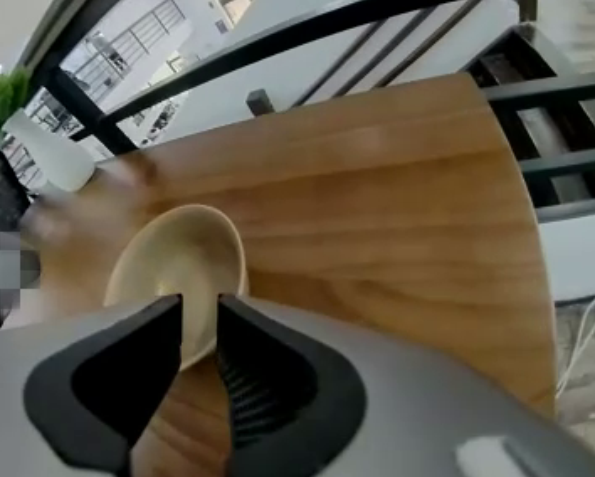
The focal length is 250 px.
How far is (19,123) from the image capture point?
0.24m

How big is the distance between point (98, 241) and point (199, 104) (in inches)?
92.96

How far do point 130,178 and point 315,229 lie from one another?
12.15 inches

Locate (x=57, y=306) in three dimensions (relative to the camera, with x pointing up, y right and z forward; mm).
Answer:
(-109, -287, 236)

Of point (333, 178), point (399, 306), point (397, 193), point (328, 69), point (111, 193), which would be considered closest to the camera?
point (399, 306)

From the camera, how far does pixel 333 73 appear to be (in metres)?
1.67

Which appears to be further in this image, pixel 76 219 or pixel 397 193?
pixel 76 219

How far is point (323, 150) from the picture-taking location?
0.734 feet

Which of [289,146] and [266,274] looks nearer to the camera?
[266,274]

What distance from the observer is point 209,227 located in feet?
0.51

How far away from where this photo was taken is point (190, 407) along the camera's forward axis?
0.15 m

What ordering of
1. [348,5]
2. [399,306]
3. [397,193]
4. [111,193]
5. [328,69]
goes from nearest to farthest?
[399,306] < [397,193] < [348,5] < [111,193] < [328,69]

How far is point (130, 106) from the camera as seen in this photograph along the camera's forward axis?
382 millimetres

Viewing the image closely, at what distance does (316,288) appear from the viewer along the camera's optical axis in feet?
0.56

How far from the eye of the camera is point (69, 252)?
28.7 centimetres

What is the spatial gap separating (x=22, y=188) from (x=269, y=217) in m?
1.29

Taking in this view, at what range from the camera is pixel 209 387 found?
0.514 feet

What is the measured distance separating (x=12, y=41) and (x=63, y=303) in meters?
6.05

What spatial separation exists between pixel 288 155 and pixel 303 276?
0.12 meters

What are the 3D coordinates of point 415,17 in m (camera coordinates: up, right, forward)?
(1.268, 0.865, 1.270)

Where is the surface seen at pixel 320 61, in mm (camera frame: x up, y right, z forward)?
(1246, 247, 1629)

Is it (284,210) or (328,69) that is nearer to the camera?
(284,210)

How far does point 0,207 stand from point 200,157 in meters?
1.02
